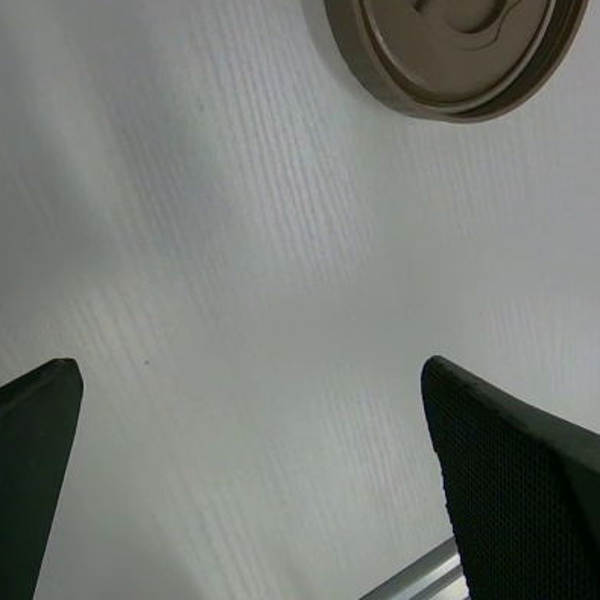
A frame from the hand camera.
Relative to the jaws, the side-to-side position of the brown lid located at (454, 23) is 82 millimeters to the right.
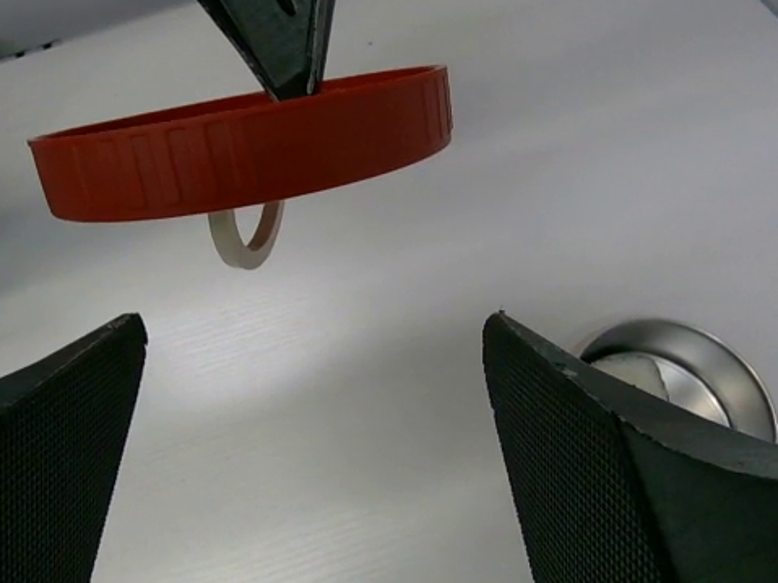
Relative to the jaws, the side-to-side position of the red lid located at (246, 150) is 12 millimeters to the left.
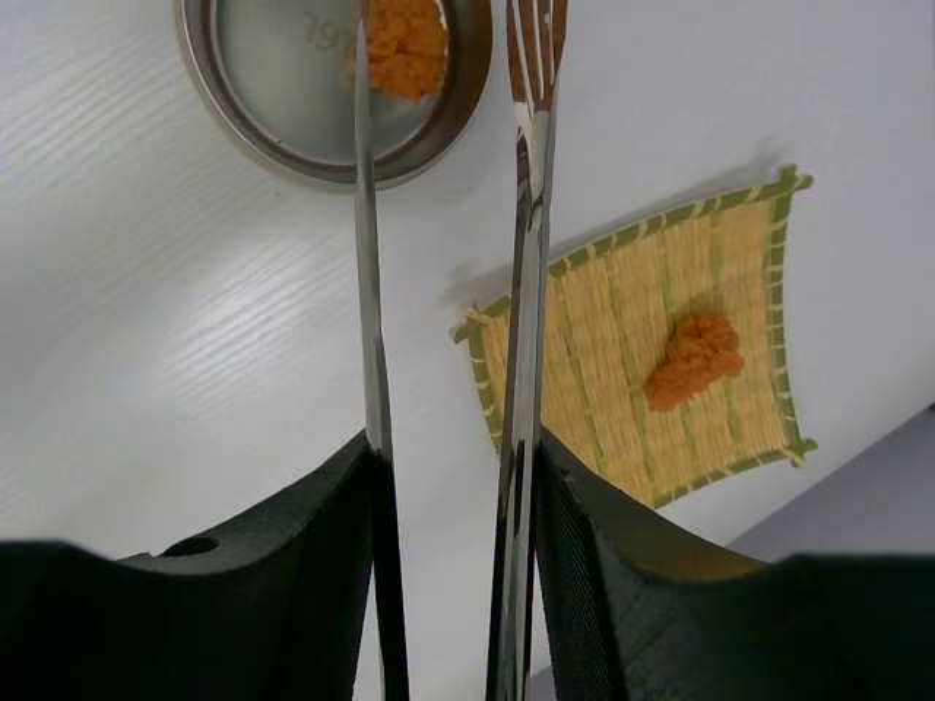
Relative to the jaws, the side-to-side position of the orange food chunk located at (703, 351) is 142 millimeters to the right.
